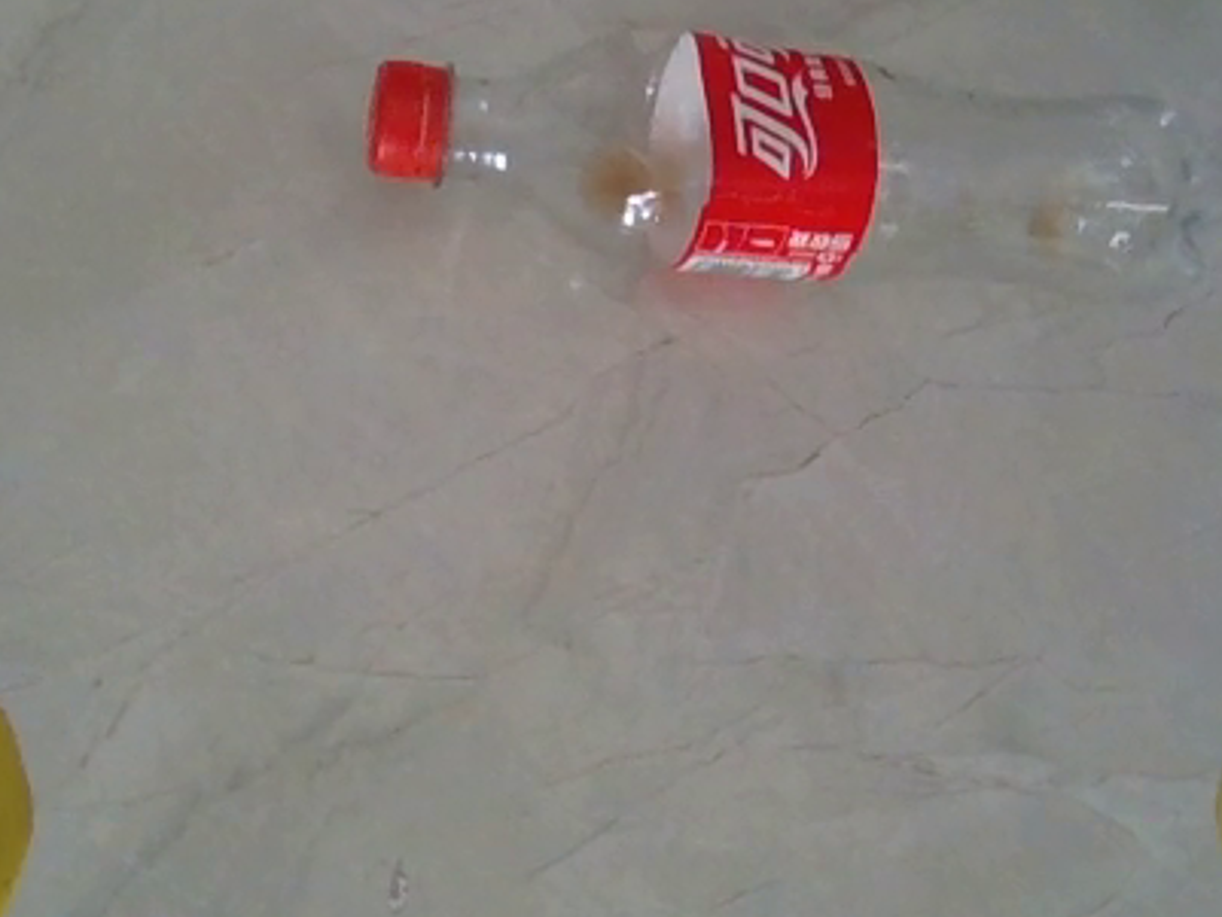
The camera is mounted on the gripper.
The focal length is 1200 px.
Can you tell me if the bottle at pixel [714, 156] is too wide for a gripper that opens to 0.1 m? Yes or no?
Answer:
No
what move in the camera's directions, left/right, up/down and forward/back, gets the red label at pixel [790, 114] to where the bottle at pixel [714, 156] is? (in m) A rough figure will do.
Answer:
0.02 m left; 0.01 m down; 0.01 m back
